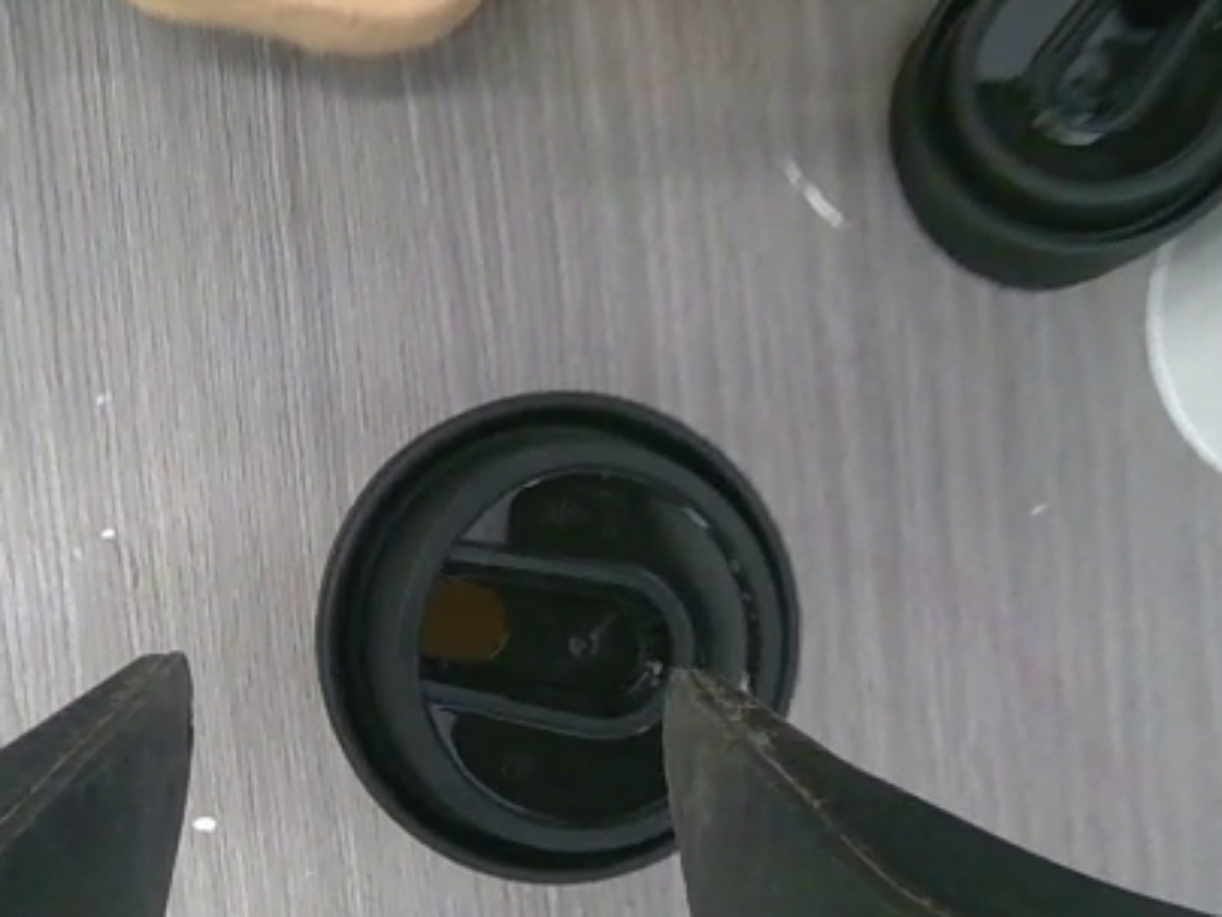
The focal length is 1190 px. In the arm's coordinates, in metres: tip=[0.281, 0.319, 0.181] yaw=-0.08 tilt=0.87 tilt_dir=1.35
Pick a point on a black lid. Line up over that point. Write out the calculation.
Black lid: pixel (1081, 107)
Going straight down, the gripper lands at: (380, 658)
Offset right in the image ~ 0.184 m
Offset up in the image ~ 0.130 m
Image right, in the arm's axes = (cos(yaw), sin(yaw)) = (cos(-0.08), sin(-0.08)) = (0.997, -0.080)
Image up, in the arm's axes = (-sin(yaw), cos(yaw)) = (0.080, 0.997)
Move = offset right * image right + offset up * image up = 0.184 * (0.997, -0.080) + 0.130 * (0.080, 0.997) = (0.194, 0.115) m
New position = tip + move = (0.281, 0.319) + (0.194, 0.115) = (0.475, 0.434) m
Distance to move = sqrt(0.194**2 + 0.115**2) = 0.226 m
Already lined up (within 0.02 m)? 0.226 >= 0.02, so no
